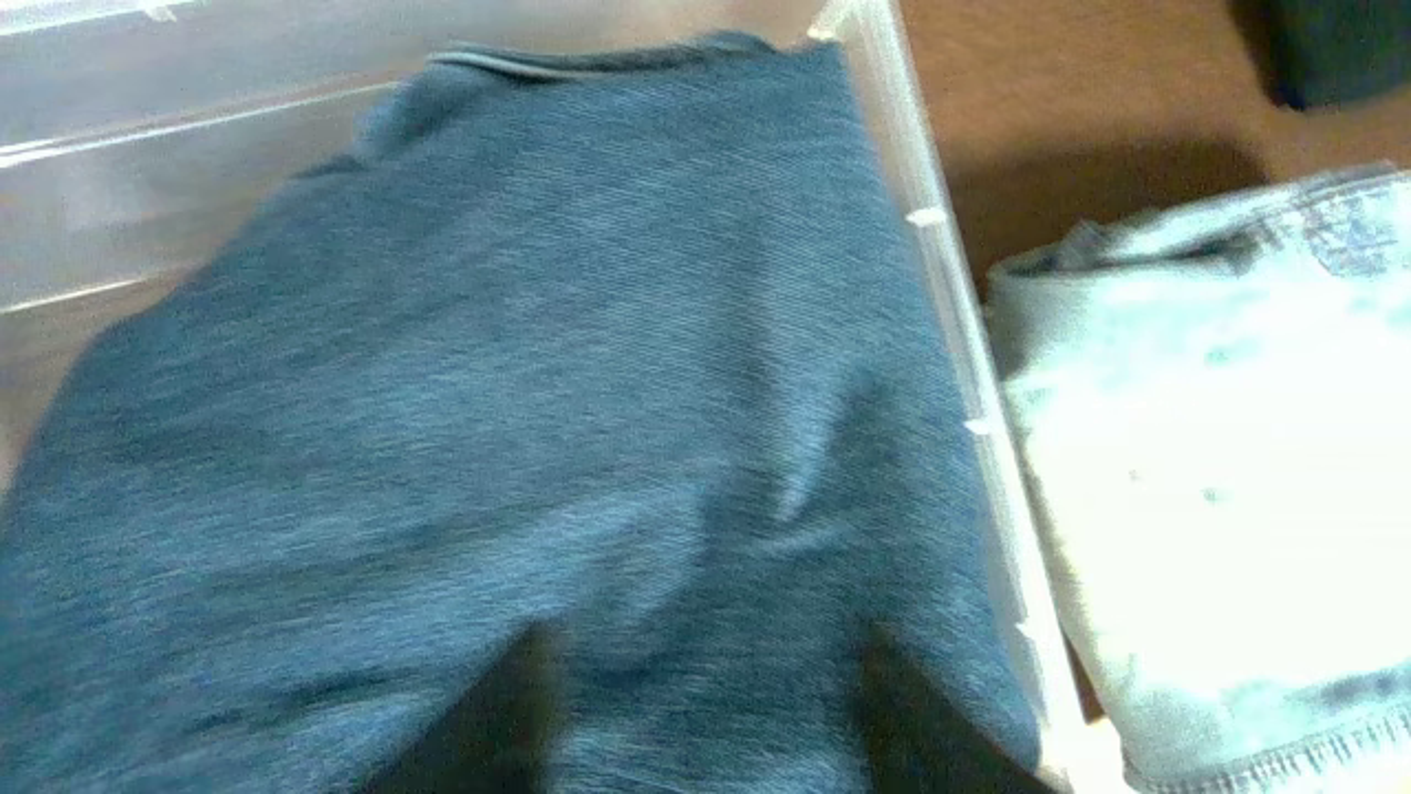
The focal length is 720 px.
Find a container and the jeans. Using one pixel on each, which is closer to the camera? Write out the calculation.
Container: pixel (111, 184), depth ≈ 24.9 cm
Jeans: pixel (541, 384), depth ≈ 20.7 cm
Depths: 20.7 < 24.9
Closer to the camera: jeans
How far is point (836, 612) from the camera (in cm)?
18.8
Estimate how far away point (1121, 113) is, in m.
0.33
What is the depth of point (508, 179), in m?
0.20
